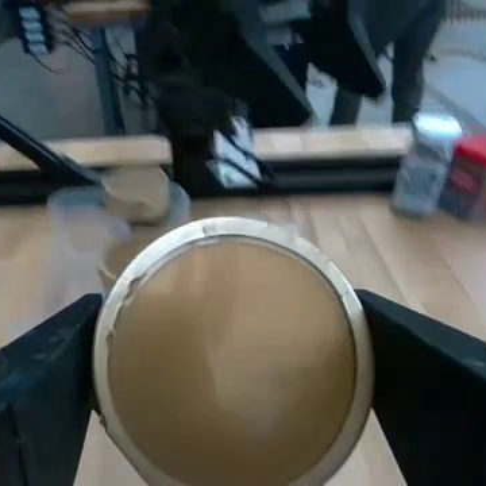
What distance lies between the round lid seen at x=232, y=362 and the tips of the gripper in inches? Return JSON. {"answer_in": 0.8}
